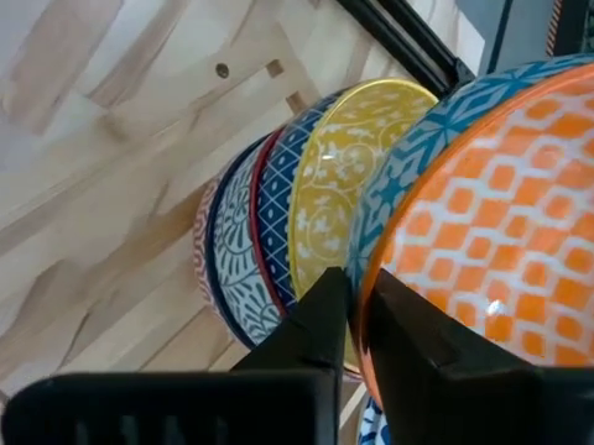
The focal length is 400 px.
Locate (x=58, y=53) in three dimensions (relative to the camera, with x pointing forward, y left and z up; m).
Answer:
(0.347, 0.197, 0.140)

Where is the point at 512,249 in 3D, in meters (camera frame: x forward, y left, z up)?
(0.139, -0.077, -0.009)

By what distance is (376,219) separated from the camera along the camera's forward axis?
9.1 cm

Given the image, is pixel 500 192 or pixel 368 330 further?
pixel 500 192

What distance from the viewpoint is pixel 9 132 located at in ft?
1.065

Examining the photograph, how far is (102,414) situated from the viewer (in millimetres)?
37

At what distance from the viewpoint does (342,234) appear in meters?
0.139

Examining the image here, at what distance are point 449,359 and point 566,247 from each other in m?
0.105

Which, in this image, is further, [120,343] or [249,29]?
[249,29]

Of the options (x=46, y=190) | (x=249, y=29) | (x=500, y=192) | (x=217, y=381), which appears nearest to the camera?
(x=217, y=381)

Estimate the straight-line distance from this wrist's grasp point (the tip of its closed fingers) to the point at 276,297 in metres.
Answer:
0.040

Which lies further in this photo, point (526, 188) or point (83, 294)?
point (83, 294)

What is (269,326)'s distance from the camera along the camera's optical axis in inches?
5.76

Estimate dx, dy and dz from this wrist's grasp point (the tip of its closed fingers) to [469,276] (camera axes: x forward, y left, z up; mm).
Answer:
(31, -43, 0)

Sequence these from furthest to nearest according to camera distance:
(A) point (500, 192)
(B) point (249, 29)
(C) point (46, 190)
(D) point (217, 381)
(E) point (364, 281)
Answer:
(B) point (249, 29) → (C) point (46, 190) → (A) point (500, 192) → (E) point (364, 281) → (D) point (217, 381)

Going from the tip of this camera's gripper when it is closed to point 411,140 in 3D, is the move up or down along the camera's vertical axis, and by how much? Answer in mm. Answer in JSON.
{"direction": "up", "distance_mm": 38}

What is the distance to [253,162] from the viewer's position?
164 mm

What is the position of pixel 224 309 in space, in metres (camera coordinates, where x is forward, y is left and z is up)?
(0.164, 0.029, -0.035)

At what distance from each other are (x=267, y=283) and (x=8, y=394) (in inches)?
5.50

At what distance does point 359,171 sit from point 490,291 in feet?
0.210

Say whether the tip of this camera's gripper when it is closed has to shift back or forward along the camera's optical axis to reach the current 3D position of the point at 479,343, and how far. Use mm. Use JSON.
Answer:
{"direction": "back", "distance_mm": 45}

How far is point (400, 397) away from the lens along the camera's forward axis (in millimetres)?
73

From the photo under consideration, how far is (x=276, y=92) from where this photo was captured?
0.874 ft

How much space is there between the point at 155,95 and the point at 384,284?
18.3cm

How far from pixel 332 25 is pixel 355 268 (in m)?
0.501

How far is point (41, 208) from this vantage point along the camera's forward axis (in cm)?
19.7

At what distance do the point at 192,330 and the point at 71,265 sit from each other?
7.1 centimetres
